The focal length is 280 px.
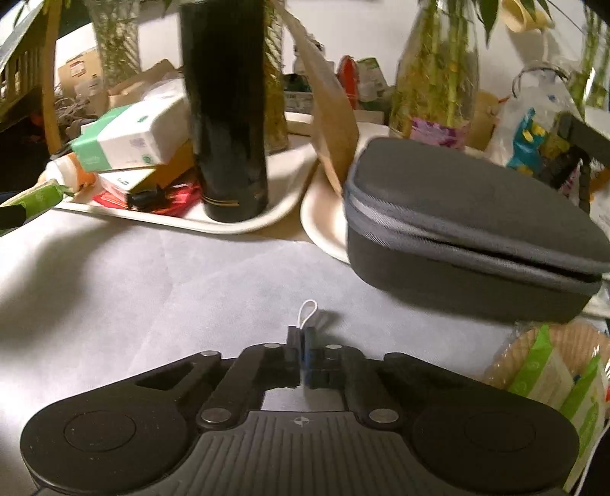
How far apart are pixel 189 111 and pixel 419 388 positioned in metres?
0.229

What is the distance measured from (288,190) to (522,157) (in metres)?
0.282

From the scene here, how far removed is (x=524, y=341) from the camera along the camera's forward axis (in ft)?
0.460

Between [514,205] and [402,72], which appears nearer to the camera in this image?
[514,205]

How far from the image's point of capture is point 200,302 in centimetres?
19.2

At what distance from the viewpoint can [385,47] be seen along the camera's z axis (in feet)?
1.946

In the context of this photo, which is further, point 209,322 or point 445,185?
point 209,322

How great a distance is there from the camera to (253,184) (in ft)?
0.762

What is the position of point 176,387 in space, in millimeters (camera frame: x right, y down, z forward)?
(-33, 32, 65)

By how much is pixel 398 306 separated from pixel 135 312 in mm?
189

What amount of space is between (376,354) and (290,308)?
64mm

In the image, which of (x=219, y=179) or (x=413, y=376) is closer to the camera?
(x=413, y=376)

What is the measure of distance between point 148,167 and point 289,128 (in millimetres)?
242

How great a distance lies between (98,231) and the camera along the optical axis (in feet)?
0.795

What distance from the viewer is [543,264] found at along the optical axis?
115 mm

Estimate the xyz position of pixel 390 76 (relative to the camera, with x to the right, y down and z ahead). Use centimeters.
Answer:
(23.6, -50.2, 61.6)

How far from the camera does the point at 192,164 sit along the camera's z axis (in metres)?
0.288

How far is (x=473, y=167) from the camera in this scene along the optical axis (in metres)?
0.185

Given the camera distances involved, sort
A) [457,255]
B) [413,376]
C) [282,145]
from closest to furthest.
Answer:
[413,376], [457,255], [282,145]

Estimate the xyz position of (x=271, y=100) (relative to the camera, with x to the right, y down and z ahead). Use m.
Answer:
(-0.036, -0.197, 0.300)

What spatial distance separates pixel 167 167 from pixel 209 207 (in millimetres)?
75

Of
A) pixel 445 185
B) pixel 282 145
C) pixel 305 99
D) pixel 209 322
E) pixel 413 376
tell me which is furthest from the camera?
pixel 305 99

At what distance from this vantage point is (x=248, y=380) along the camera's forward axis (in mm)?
73
